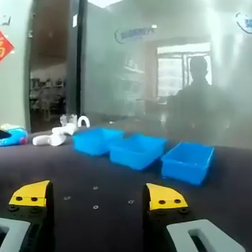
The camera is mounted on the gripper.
Estimate the depth separation of the point at (x=238, y=94) relative to the point at (x=88, y=185).
A) 19.1 centimeters B) 63.4 centimeters C) 34.8 centimeters
A
Estimate the depth separation of the point at (x=190, y=144) relative to the point at (x=186, y=185).
A) 14.0 centimeters B) 24.2 centimeters C) 71.7 centimeters D) 41.6 centimeters
A
what depth is the point at (x=133, y=9) at
A) 69.1 centimeters B) 105.3 centimeters
A
